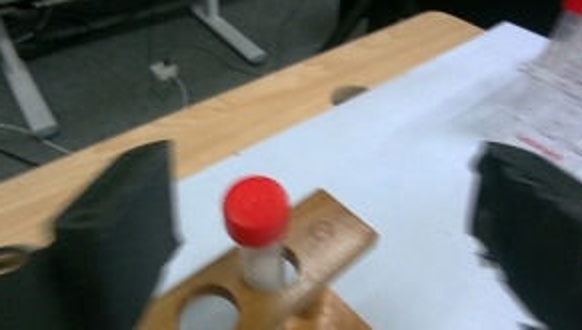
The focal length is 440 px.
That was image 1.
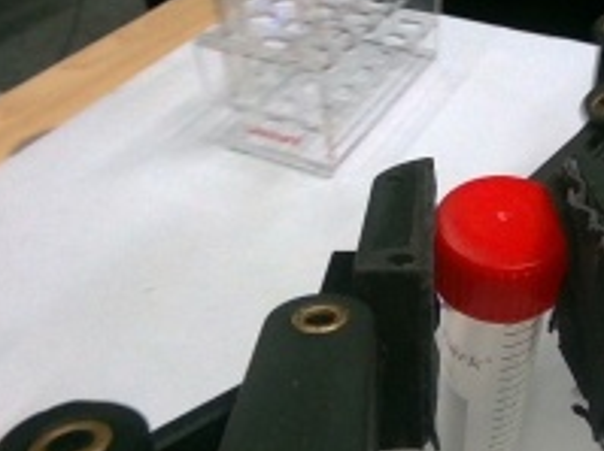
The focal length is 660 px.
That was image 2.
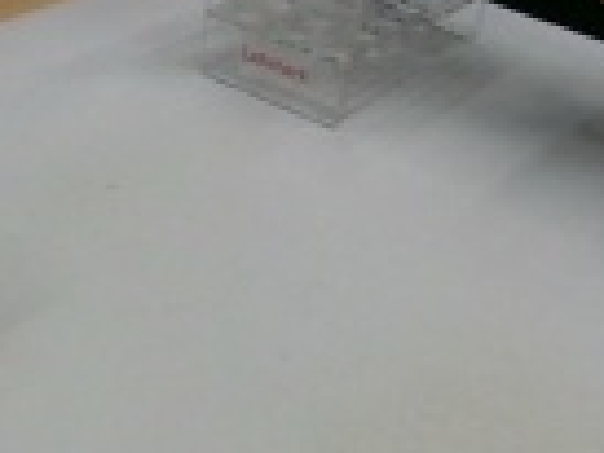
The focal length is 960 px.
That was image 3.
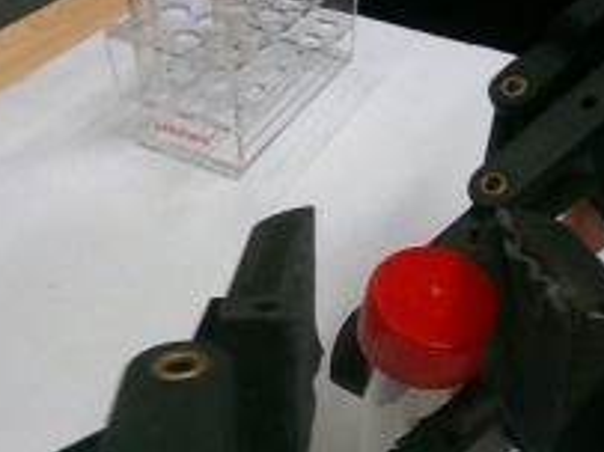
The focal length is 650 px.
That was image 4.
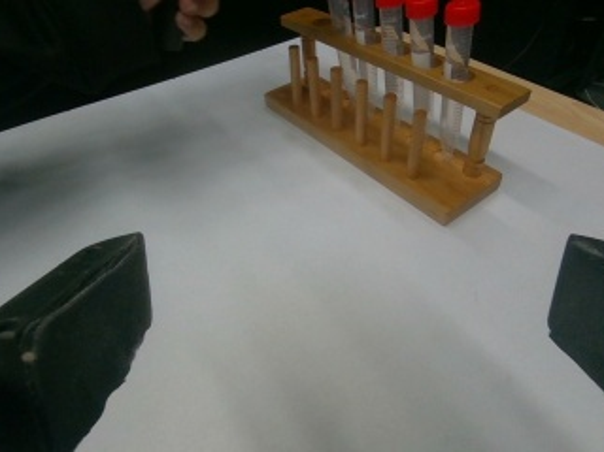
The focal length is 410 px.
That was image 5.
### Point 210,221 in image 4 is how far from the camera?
It's 34.7 centimeters away.

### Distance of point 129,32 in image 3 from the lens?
Looks like 51.2 centimeters.

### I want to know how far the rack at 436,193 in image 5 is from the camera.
Around 30.7 centimeters.

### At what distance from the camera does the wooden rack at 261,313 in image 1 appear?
15.8 centimeters from the camera.

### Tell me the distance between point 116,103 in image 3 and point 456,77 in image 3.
Around 18.3 centimeters.

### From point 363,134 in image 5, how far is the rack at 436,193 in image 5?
Just about 8.2 centimeters.

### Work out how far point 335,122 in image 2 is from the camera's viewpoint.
The depth is 38.4 centimeters.

